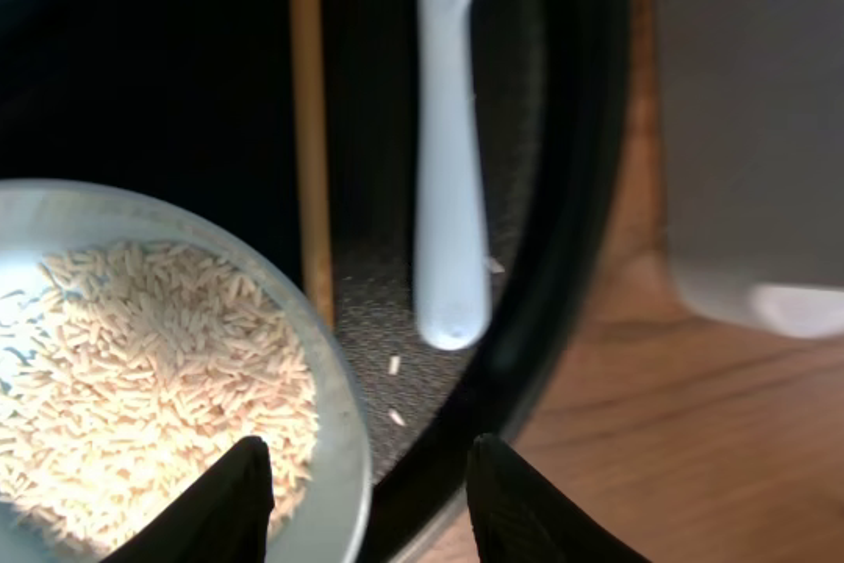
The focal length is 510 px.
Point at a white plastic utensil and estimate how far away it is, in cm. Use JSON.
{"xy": [449, 276], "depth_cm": 14.3}
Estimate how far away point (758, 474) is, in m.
0.19
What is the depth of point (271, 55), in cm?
13.2
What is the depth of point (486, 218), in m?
0.15
